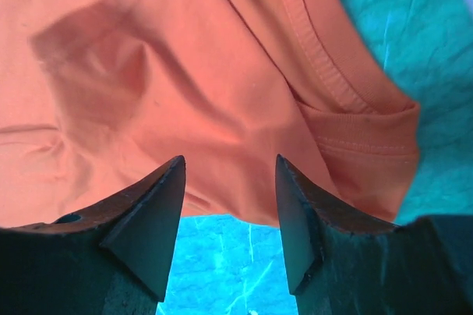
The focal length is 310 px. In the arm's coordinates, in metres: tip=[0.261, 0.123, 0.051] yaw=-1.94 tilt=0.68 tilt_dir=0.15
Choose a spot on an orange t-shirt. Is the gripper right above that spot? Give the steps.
Orange t-shirt: pixel (134, 55)
Spot straight below the gripper: (256, 138)
Gap right in the picture: about -0.076 m
Gap up in the picture: about 0.048 m
Picture right, in the arm's axes = (cos(yaw), sin(yaw)) = (cos(-1.94), sin(-1.94)) = (-0.361, -0.933)
Picture up, in the arm's axes = (-sin(yaw), cos(yaw)) = (0.933, -0.361)
Move = gap right * picture right + gap up * picture up = -0.076 * (-0.361, -0.933) + 0.048 * (0.933, -0.361) = (0.072, 0.054) m
New position = tip + move = (0.261, 0.123) + (0.072, 0.054) = (0.333, 0.177) m
Length of the move = sqrt(0.072^2 + 0.054^2) = 0.090 m
Lined up (within 0.02 m)? 0.090 >= 0.02, so no
